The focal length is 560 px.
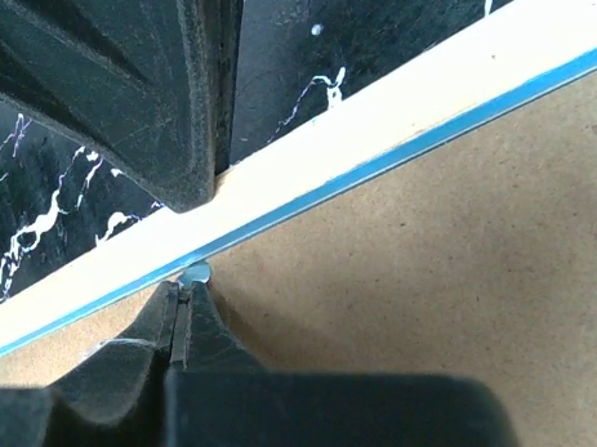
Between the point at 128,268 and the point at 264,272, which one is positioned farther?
the point at 128,268

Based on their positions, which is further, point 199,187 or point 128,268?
point 128,268

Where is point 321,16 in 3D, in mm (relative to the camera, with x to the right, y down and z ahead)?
(5, -52, 144)

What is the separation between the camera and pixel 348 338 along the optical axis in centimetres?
12.8

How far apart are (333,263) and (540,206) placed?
0.144 feet

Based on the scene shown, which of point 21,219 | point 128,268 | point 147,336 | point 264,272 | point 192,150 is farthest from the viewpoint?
point 21,219

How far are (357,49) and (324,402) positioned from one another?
0.388ft

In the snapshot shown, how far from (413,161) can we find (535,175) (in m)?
0.023

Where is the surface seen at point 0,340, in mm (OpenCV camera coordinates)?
(-124, 49, 216)

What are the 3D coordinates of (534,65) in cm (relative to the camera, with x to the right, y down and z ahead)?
(4.3, -3.0, 11.2)

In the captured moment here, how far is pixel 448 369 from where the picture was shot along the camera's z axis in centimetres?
11.7

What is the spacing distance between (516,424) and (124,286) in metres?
0.118

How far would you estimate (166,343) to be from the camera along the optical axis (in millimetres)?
95

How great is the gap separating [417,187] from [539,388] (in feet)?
0.144

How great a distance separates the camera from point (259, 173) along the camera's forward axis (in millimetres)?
146

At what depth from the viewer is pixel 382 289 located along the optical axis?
0.410 feet

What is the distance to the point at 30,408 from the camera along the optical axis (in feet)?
0.101

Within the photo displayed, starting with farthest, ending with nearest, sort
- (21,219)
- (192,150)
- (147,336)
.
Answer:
(21,219) → (192,150) → (147,336)

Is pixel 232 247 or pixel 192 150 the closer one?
pixel 192 150

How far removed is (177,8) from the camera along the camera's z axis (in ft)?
0.301

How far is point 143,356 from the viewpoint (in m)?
0.087

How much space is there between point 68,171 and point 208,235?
0.082m

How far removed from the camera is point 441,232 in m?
0.119
